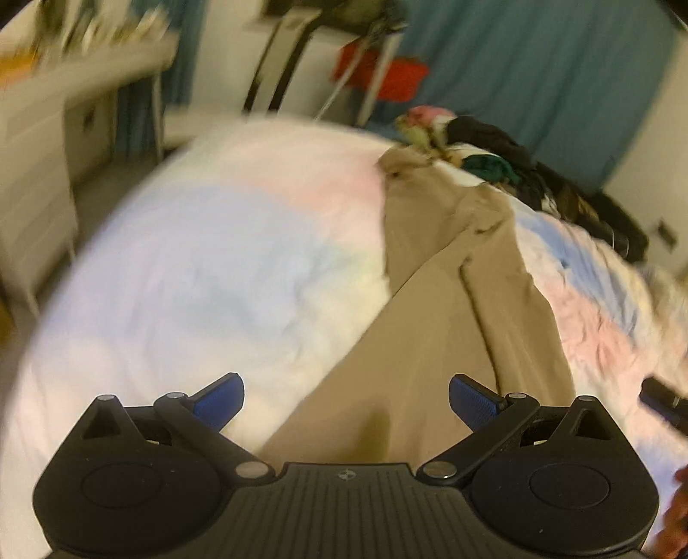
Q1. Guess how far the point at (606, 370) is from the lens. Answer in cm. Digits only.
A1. 39.9

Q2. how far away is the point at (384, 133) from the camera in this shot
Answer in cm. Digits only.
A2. 129.3

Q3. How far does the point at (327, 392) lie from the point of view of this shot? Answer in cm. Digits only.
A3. 23.0

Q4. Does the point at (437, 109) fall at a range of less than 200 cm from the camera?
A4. Yes

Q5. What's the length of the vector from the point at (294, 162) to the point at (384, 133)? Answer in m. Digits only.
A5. 1.027

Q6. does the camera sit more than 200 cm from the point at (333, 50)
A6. No

